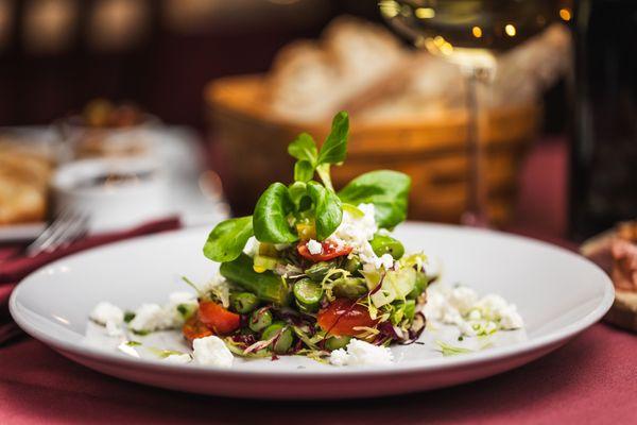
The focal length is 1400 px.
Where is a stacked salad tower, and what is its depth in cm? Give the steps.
Location: (314, 262)
Opposite edges: (189, 339), (410, 184)
Size in pixels = √((410 − 189)² + (339 − 184)²) = 270 px
Real size ≈ 12.2 cm
Depth = focal length × real size ÷ size in pixels = 1400 × 12.2 ÷ 270 = 63.3 cm
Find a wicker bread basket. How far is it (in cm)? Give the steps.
Location: (367, 149)
Opposite edges: (214, 136), (517, 165)
Size in pixels = √((517 − 214)² + (165 − 136)²) = 304 px
Real size ≈ 19.9 cm
Depth = focal length × real size ÷ size in pixels = 1400 × 19.9 ÷ 304 = 91.6 cm
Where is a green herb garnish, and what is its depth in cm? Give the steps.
Location: (312, 199)
Opposite edges: (204, 245), (401, 173)
Size in pixels = √((401 − 204)² + (245 − 173)²) = 210 px
Real size ≈ 9.6 cm
Depth = focal length × real size ÷ size in pixels = 1400 × 9.6 ÷ 210 = 64.0 cm
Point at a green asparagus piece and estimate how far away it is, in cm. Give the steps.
Location: (256, 281)
Opposite edges: (222, 262), (289, 299)
Size in pixels = √((289 − 222)² + (299 − 262)²) = 77 px
Real size ≈ 3.4 cm
Depth = focal length × real size ÷ size in pixels = 1400 × 3.4 ÷ 77 = 61.8 cm
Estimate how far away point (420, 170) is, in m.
0.898
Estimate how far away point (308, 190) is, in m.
0.626
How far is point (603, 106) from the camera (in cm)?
82.1
